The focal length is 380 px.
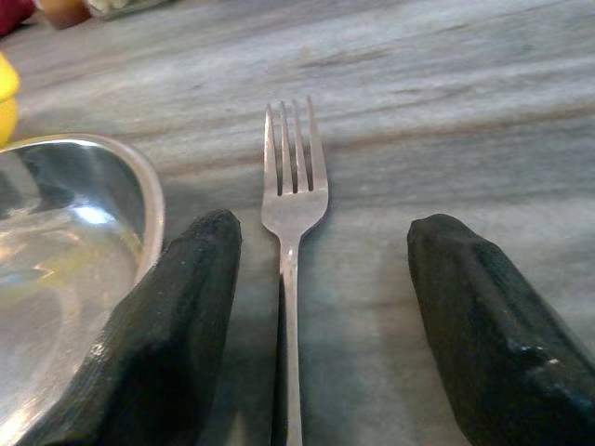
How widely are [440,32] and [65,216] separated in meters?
0.184

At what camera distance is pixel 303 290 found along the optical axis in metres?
0.100

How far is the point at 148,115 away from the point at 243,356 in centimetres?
15.5

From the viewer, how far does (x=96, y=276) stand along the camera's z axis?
119 millimetres

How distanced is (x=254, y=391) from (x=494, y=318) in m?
0.053

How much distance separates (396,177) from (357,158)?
1.7 cm

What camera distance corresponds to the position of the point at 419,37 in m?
0.185

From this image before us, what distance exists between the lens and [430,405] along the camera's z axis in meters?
0.074

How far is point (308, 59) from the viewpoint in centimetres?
20.0

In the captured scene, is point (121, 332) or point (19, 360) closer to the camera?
point (121, 332)

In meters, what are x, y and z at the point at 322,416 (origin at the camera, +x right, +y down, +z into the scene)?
(0.006, 0.041, 0.078)

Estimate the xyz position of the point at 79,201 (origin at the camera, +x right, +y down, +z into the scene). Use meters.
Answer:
(-0.078, -0.006, 0.137)

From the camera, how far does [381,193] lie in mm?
119

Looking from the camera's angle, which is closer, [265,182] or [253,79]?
[265,182]

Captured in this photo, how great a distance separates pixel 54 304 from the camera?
0.385 feet

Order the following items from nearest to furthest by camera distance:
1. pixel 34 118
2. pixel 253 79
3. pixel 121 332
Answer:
pixel 121 332
pixel 253 79
pixel 34 118

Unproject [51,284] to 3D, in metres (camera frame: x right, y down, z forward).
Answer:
(-0.079, 0.022, 0.123)

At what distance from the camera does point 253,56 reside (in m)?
0.221

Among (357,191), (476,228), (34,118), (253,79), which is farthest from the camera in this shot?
(34,118)

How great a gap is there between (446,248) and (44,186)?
5.37 inches

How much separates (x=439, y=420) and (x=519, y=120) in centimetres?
10.2

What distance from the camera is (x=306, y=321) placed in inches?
3.70

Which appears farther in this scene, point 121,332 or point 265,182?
point 265,182
